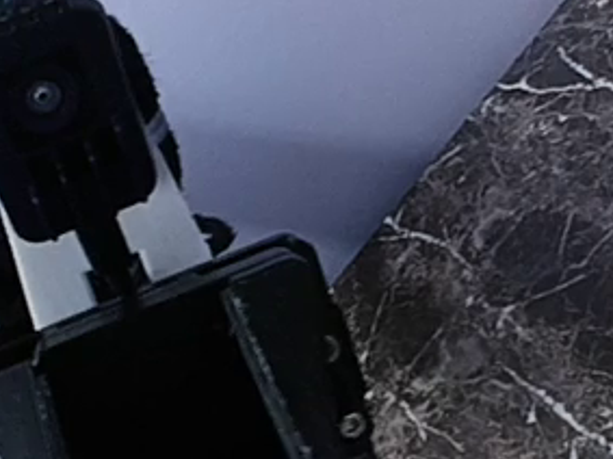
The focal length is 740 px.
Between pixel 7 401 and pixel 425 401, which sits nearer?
pixel 7 401

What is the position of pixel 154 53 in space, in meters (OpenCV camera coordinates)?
(-0.135, -0.156, 0.637)

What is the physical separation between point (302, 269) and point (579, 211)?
350 millimetres

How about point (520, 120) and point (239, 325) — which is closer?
point (239, 325)

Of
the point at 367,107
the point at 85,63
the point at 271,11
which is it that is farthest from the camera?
the point at 367,107

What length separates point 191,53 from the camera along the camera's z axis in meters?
0.65

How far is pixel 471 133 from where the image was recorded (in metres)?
0.64

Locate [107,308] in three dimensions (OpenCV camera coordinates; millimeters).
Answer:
(-50, 19, 180)

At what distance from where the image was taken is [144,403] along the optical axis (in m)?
0.17

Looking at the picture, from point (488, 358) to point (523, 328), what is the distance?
0.03m

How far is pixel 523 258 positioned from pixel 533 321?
5.8 centimetres

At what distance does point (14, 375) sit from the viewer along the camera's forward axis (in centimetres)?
15.7

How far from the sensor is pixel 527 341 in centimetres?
43.9

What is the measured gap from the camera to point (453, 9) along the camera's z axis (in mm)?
682

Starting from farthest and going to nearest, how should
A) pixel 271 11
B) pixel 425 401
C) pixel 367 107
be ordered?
pixel 367 107 → pixel 271 11 → pixel 425 401

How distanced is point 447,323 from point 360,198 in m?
0.23

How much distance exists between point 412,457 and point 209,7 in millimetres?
415

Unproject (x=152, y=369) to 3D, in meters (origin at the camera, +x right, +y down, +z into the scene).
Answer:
(-0.037, 0.033, 0.173)

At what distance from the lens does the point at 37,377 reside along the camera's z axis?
15.6cm

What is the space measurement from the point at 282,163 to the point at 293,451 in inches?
22.63

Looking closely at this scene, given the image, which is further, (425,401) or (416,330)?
(416,330)

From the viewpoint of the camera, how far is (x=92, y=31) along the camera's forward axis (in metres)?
0.14

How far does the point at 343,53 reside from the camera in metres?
0.67
